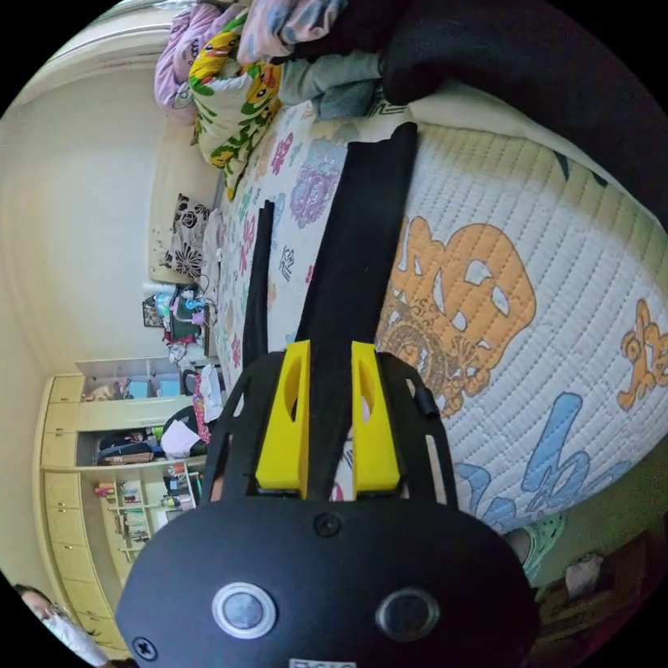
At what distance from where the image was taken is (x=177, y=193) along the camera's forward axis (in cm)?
147.6

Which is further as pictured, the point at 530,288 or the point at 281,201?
the point at 281,201

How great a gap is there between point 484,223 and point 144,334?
326.4cm

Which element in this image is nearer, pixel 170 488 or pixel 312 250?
pixel 312 250

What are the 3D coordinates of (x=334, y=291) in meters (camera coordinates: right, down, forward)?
(0.001, -0.056, 0.297)

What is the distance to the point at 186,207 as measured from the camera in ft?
4.857

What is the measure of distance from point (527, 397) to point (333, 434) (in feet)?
0.847

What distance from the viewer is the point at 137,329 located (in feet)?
7.122

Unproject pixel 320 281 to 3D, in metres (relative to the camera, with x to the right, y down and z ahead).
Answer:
(-0.020, -0.075, 0.322)

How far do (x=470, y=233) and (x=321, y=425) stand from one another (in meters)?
0.316

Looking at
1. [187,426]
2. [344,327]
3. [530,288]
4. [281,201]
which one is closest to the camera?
[530,288]

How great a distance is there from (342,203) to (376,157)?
0.241 ft

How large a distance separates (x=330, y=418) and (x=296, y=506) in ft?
0.924

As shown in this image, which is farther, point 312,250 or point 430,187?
point 312,250

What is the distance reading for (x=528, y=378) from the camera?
0.396ft

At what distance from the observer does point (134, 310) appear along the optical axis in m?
2.020

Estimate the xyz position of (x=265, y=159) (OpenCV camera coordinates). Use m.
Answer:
(-0.238, -0.615, 0.651)

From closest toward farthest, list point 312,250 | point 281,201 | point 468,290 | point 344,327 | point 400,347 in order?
point 468,290 → point 400,347 → point 344,327 → point 312,250 → point 281,201

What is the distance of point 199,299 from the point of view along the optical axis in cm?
194.4

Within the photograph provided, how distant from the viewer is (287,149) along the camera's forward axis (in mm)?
484

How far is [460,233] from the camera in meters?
0.162

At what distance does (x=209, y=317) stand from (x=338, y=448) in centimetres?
200.5

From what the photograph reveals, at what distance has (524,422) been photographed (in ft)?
0.392
